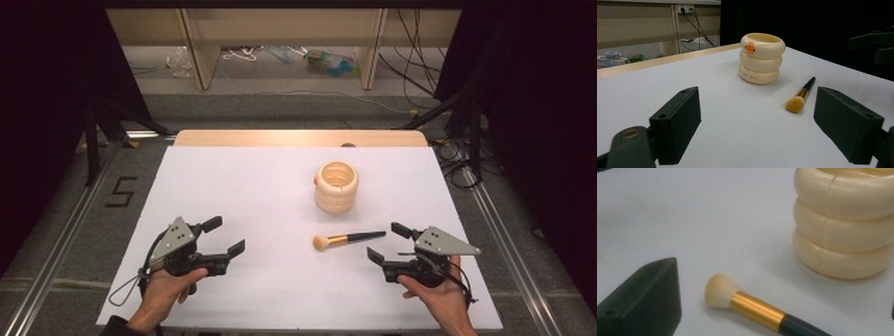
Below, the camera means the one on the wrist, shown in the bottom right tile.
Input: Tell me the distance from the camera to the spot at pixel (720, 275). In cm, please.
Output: 24.6 cm.
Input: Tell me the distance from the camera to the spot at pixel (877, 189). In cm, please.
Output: 21.0 cm.
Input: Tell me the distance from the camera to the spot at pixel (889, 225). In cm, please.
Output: 22.9 cm.
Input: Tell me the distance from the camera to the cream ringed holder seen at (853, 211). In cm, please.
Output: 21.8 cm.
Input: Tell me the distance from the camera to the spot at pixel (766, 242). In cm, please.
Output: 32.9 cm.
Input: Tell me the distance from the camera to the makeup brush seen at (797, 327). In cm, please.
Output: 20.7 cm.
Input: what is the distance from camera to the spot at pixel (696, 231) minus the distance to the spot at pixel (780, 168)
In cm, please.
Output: -15.6 cm.
